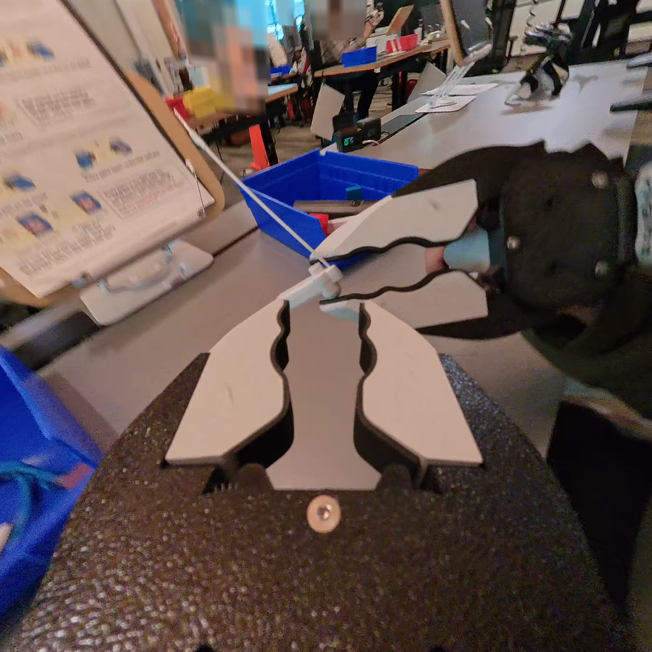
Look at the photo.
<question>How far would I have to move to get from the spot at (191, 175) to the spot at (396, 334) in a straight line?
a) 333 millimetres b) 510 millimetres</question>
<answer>b</answer>
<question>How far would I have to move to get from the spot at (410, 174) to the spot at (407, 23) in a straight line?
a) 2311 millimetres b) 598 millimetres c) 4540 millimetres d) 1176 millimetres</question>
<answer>c</answer>
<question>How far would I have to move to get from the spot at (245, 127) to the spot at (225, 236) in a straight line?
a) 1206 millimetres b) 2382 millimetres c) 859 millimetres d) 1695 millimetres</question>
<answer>d</answer>
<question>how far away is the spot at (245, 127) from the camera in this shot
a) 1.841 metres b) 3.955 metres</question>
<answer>a</answer>
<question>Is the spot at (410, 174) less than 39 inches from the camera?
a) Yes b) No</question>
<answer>a</answer>
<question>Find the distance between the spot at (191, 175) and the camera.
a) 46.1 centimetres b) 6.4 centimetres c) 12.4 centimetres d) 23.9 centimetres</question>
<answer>a</answer>
